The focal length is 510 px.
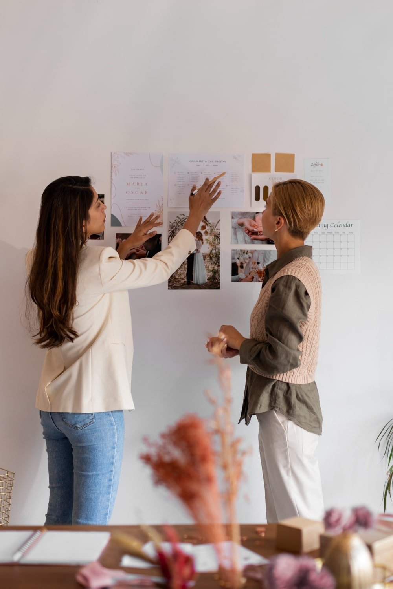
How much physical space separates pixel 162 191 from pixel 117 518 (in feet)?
5.14

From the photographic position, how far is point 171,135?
2.46 meters

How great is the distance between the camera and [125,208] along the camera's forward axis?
245cm

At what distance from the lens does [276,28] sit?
2451 millimetres

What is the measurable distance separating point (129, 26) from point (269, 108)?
2.56 feet

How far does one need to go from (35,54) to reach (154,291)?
4.22ft

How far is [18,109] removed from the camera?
2.46 m

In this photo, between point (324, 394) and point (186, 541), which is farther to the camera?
point (324, 394)

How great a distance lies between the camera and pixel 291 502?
1.81 metres

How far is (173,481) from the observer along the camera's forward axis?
0.72 metres

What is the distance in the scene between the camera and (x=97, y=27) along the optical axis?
8.02ft

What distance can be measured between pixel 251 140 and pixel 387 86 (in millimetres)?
720

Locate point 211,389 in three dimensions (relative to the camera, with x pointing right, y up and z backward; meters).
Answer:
(0.07, -0.46, -2.44)

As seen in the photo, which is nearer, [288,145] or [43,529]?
[43,529]

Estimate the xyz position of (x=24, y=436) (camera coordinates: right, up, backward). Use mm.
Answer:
(-823, -682, -2436)

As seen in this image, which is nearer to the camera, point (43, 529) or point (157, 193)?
point (43, 529)

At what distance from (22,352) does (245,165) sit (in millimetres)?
1408

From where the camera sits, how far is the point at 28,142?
2.46 meters

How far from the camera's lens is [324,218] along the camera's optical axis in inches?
97.3

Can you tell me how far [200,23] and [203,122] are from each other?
18.6 inches

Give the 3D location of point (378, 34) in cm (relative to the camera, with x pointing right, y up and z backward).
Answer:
(88, 127, -247)

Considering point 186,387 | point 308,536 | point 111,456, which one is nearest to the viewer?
point 308,536

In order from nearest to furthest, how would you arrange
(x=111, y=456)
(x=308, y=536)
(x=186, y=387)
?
(x=308, y=536) < (x=111, y=456) < (x=186, y=387)
